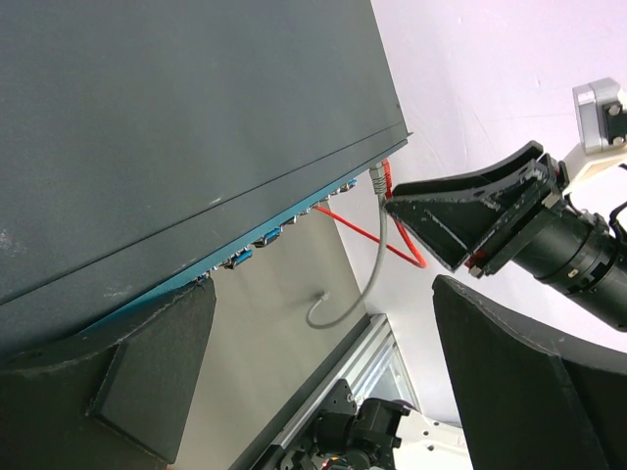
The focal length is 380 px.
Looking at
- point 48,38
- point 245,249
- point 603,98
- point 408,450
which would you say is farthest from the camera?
point 408,450

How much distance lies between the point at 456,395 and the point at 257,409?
0.467m

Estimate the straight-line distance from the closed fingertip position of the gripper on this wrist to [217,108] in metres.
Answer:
0.084

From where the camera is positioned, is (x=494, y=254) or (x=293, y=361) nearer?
(x=494, y=254)

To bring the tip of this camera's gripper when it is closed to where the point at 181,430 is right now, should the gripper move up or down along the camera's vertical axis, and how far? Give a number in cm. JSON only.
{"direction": "down", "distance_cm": 4.2}

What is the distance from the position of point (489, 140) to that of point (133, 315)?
0.661m

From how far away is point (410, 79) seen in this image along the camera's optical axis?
671 mm

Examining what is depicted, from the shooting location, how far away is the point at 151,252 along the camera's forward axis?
0.400ft

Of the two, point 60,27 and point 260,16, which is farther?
point 260,16

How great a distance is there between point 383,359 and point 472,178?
588 millimetres

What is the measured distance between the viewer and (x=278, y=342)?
58.7 centimetres

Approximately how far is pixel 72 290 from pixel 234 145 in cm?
8.6

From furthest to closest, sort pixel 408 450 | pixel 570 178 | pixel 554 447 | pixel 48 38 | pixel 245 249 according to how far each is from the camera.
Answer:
1. pixel 408 450
2. pixel 570 178
3. pixel 245 249
4. pixel 48 38
5. pixel 554 447

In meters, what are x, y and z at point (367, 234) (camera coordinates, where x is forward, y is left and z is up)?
(0.778, -0.100, 0.002)

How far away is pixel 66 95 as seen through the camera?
10.7cm

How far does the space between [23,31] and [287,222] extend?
0.399 ft

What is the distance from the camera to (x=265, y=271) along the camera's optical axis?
1.945 feet

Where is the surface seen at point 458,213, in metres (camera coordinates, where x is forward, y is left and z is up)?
(0.295, -0.108, 0.017)

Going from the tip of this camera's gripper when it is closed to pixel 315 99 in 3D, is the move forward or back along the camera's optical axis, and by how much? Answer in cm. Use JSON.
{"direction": "forward", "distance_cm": 7.7}

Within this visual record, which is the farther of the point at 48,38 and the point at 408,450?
the point at 408,450

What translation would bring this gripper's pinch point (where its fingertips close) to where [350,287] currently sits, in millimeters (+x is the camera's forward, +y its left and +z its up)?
(628, -63, -86)

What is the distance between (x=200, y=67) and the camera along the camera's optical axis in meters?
0.153

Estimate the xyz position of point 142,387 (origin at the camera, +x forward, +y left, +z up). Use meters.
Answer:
(0.094, 0.043, -0.037)

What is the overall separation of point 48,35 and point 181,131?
0.046 meters

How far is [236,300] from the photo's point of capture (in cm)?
53.5

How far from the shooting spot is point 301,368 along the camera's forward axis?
0.616 m

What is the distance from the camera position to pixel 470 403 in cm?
11.1
